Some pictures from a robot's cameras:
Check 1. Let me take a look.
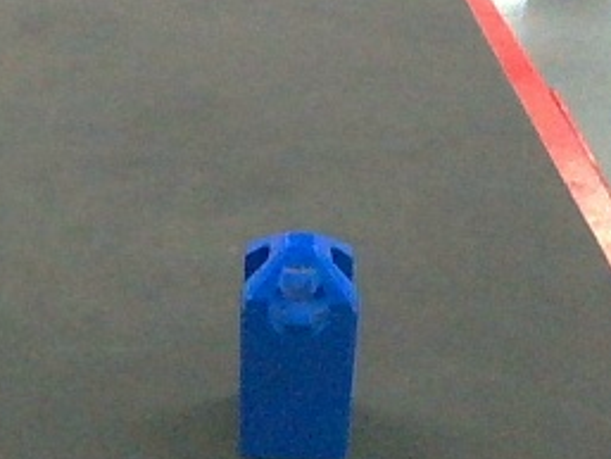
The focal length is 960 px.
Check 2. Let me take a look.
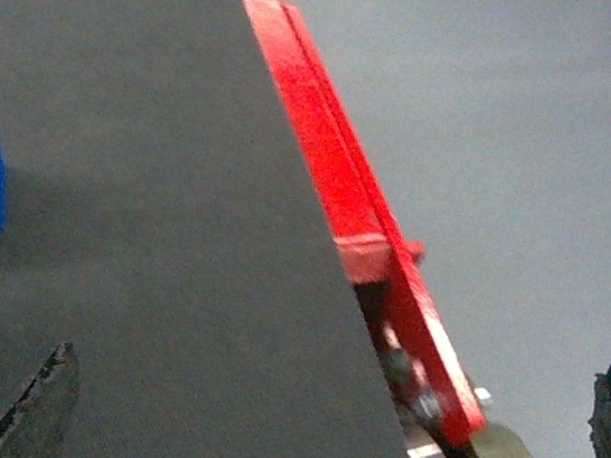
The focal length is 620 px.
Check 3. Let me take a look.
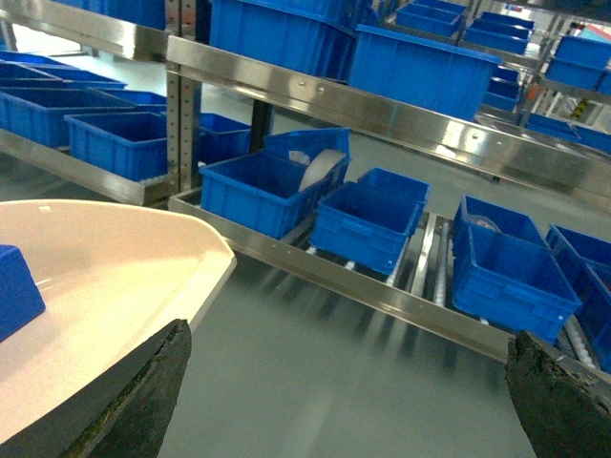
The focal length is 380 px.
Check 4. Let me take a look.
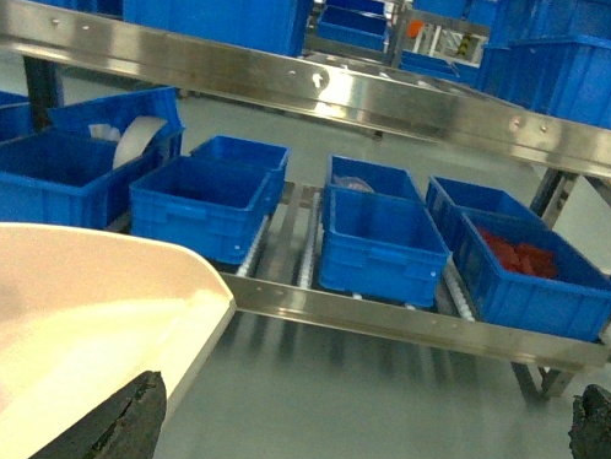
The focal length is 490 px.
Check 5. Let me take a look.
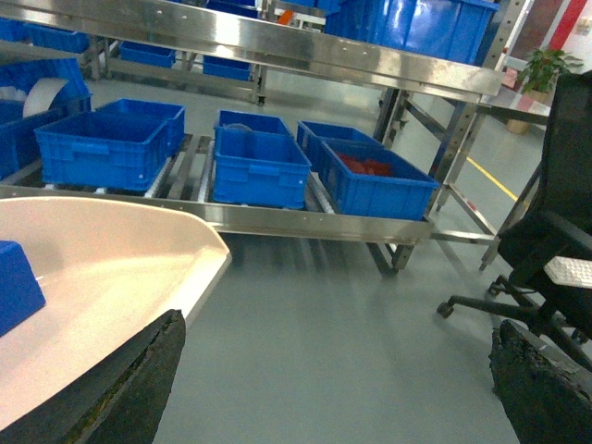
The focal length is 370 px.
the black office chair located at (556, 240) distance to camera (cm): 102.0
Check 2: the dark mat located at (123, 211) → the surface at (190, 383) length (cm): 9.7
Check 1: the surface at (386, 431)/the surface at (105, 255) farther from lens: surface at (105, 255)
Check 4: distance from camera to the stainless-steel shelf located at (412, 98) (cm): 96.0
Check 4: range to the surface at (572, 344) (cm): 136.0
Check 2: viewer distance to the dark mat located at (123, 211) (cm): 30.5
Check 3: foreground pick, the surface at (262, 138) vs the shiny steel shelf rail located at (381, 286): shiny steel shelf rail located at (381, 286)
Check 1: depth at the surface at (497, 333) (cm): 49.1
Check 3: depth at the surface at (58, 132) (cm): 158.9
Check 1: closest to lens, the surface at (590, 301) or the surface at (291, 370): surface at (291, 370)
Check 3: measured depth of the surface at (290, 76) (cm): 100.6
